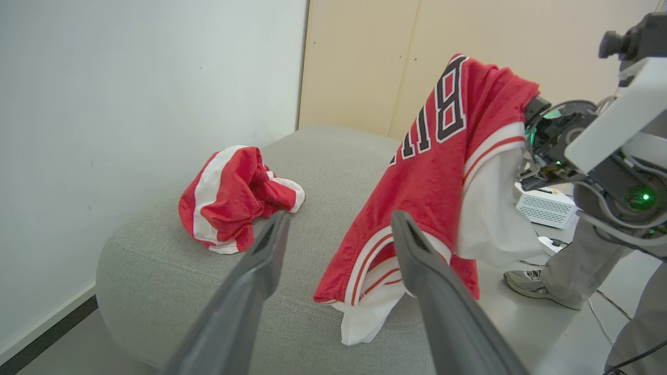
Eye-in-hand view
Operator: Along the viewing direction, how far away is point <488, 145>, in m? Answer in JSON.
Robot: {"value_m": 0.185}
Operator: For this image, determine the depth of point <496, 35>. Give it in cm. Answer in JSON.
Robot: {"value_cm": 130.3}
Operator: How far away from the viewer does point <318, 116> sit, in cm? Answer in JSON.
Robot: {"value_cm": 161.9}
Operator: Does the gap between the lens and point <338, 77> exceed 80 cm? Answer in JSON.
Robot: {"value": true}
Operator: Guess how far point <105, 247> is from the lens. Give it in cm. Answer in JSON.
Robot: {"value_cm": 39.0}
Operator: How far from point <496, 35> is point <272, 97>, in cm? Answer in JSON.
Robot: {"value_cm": 122.3}
